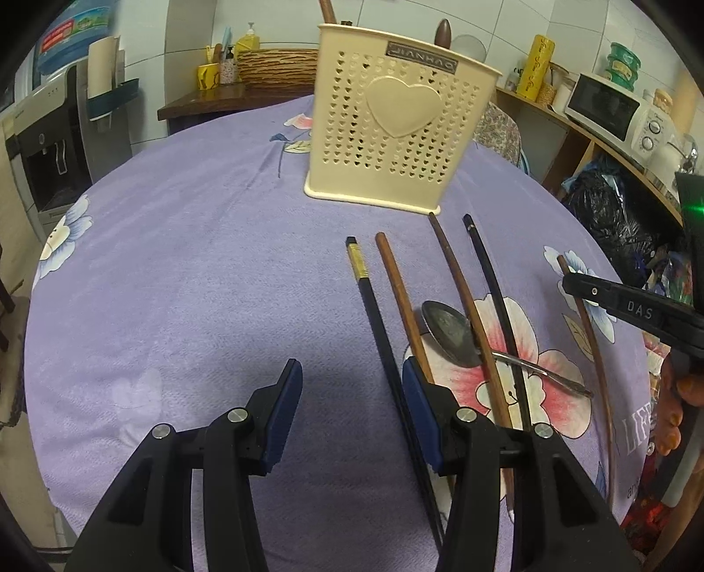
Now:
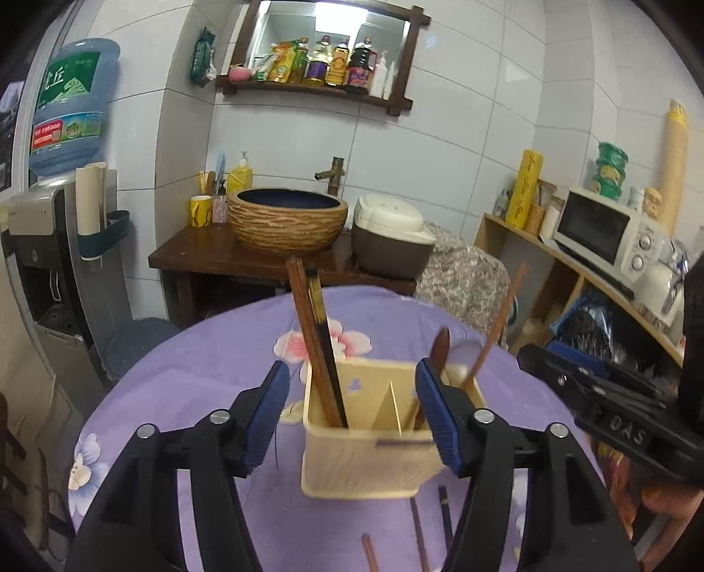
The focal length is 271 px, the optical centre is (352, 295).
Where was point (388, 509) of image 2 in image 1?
[405, 219]
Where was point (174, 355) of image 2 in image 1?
[183, 136]
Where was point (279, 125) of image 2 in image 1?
out of view
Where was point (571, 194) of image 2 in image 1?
[581, 76]
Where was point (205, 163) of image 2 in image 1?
[211, 38]
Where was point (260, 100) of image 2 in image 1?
out of view
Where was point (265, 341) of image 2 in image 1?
[275, 120]
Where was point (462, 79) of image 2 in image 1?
out of view
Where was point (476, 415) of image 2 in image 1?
on the gripper
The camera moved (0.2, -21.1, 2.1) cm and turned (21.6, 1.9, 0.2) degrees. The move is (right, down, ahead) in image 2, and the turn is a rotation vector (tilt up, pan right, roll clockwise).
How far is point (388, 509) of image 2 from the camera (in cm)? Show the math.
In image 1: (405, 219)
Lens distortion: too large to triangulate
Estimated depth: about 22.5 cm
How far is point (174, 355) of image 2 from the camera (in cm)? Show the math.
In image 1: (183, 136)
Lens distortion: too large to triangulate
Estimated depth: about 34.3 cm
